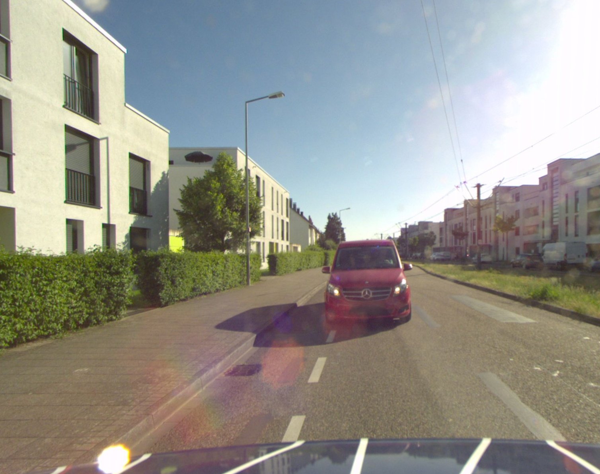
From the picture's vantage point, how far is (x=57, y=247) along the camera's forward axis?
1205cm

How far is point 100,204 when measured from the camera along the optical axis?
13.8 metres

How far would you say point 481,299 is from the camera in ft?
35.6

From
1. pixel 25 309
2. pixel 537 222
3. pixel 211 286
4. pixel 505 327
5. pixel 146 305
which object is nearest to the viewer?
pixel 25 309

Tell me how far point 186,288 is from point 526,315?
31.2 ft

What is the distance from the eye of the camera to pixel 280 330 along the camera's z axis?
27.9 ft

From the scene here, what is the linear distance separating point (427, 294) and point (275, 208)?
27196 millimetres

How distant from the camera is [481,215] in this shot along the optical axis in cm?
6719

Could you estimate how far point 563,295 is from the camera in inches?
366

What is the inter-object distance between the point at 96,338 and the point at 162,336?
109cm

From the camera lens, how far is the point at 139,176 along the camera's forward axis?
16447 mm

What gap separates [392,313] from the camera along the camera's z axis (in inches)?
292

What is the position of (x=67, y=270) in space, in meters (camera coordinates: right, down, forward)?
(-3.99, 0.62, 7.30)

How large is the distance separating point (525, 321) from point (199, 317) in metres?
7.79

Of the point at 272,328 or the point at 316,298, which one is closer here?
the point at 272,328

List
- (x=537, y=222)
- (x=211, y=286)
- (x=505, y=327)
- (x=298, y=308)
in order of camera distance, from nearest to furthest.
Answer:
(x=505, y=327)
(x=298, y=308)
(x=211, y=286)
(x=537, y=222)

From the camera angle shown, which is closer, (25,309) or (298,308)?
(25,309)

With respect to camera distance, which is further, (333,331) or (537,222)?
(537,222)

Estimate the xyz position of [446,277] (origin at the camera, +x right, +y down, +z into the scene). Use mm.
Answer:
(8306, 2257, 19019)

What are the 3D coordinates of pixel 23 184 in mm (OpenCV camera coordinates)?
(-7009, -1316, 11109)

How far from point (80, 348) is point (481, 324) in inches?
299

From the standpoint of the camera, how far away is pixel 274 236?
126 ft

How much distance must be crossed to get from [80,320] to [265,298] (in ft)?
20.1
